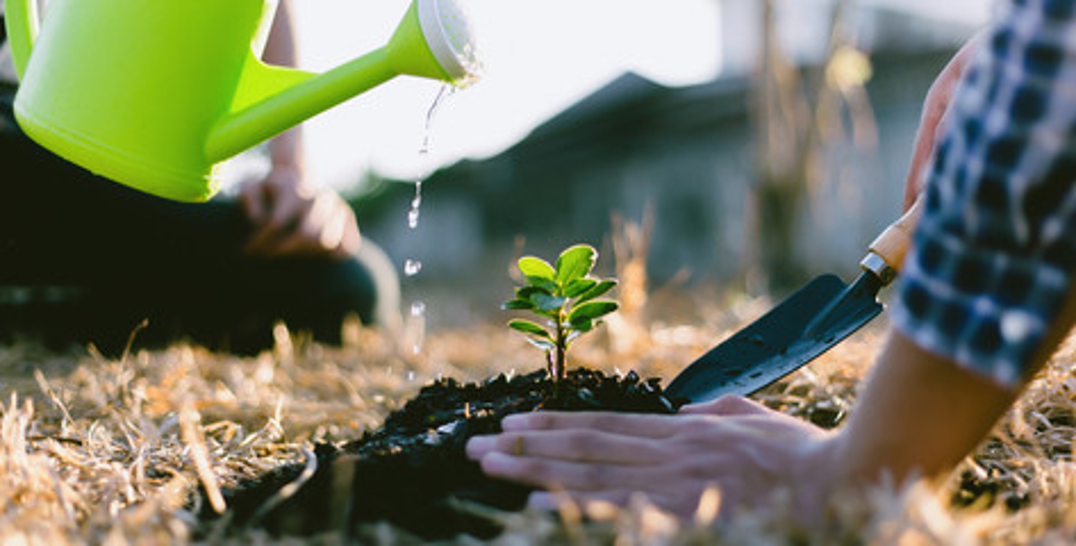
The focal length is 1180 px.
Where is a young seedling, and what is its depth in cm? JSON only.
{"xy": [560, 303], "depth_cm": 56.5}
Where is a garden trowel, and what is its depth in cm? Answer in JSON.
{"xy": [799, 326], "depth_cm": 69.0}
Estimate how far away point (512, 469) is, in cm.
51.1
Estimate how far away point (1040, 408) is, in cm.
67.4
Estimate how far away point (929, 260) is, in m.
0.44
